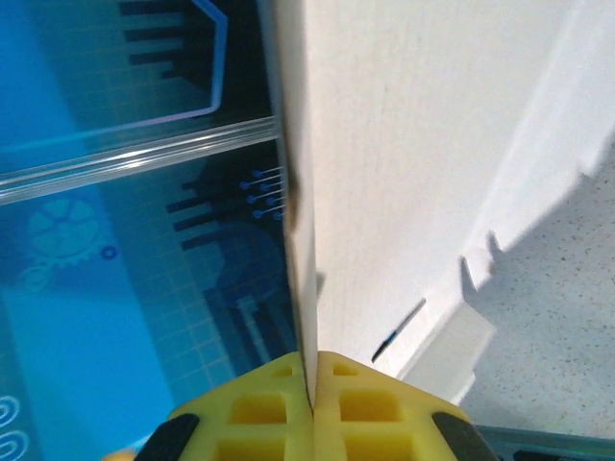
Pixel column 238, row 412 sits 2.7 inches from the camera.
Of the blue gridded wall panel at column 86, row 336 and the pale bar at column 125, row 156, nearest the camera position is the blue gridded wall panel.
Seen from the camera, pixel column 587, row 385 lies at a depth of 15.8 inches.
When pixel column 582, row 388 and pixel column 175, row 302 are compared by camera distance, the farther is pixel column 175, row 302.
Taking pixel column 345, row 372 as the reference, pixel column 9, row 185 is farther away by 23.5 inches.
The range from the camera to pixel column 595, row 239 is 13.7 inches.
